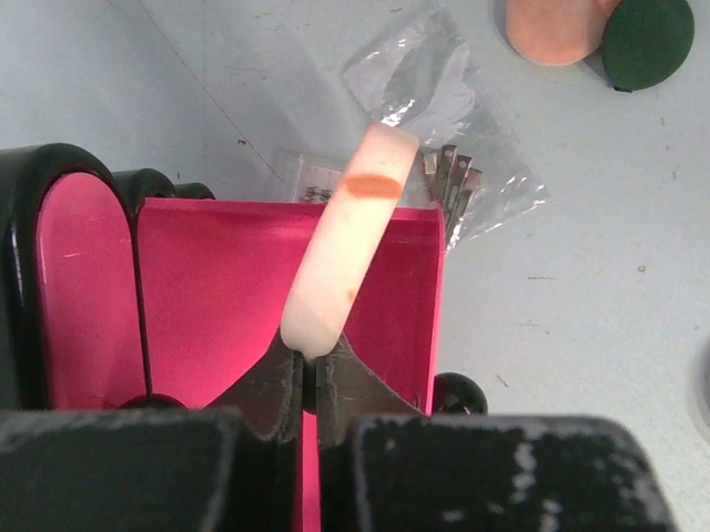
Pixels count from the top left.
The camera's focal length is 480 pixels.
<question>Guess how far the spot at pixel (x=655, y=129) is from the lens. Answer in m.</question>
<answer>0.287 m</answer>
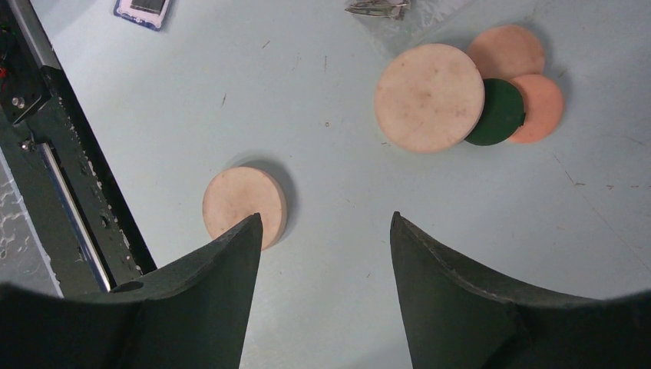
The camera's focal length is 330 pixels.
<question>Guess how far the spot at pixel (x=494, y=202) is from the lens. Answer in m.</question>
<answer>0.273 m</answer>
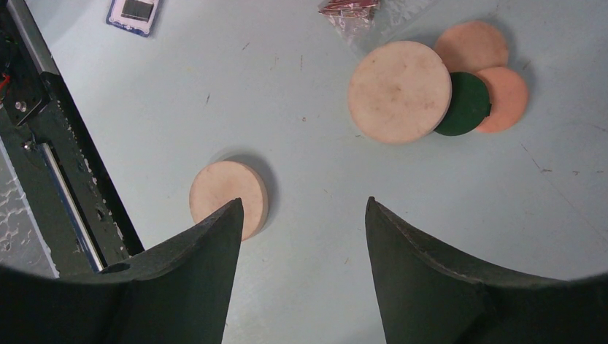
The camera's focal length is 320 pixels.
<question>Guess how far the spot at pixel (x=187, y=318) is from the lens. Answer in m.</question>
<answer>0.080 m</answer>
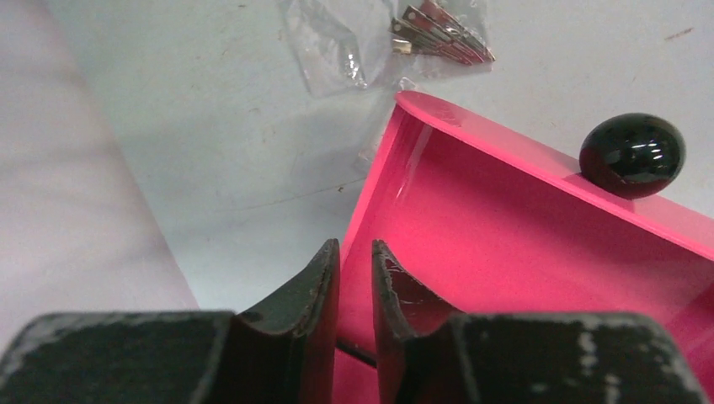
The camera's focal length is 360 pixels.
<question>Guess how far the spot at pixel (x=233, y=209) is from the lens. Answer in m.</question>
<answer>0.348 m</answer>
